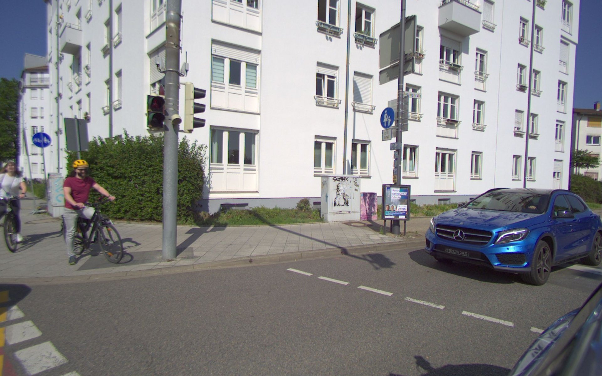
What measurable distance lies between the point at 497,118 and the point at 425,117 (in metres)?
6.34

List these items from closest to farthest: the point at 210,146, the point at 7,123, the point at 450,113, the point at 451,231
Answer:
the point at 451,231, the point at 210,146, the point at 450,113, the point at 7,123

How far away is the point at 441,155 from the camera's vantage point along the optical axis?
18236 millimetres

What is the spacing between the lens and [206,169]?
10535 millimetres

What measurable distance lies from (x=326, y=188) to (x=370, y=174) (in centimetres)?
455

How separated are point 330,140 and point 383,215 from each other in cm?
532

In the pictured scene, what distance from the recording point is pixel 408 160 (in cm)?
1532

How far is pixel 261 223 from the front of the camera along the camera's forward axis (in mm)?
9294

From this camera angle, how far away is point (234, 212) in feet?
32.5

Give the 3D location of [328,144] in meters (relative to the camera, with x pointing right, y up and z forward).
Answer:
(1.36, 1.62, 13.30)

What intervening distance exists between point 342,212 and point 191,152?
531cm

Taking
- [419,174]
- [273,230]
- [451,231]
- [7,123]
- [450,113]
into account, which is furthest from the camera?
[7,123]

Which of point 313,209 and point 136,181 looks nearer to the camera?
point 136,181

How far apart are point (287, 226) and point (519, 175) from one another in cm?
1864

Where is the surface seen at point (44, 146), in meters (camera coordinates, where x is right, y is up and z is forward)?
(-9.92, 1.42, 12.24)

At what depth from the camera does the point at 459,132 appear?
17.0 metres

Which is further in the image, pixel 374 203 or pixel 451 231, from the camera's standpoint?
pixel 374 203

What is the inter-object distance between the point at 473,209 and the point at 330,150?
25.8ft

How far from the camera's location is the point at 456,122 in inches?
665

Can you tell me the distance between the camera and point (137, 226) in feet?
28.7

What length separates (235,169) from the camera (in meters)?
11.2

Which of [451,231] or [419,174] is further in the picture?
[419,174]

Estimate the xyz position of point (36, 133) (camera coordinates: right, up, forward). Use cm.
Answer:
(-990, 187, 1182)
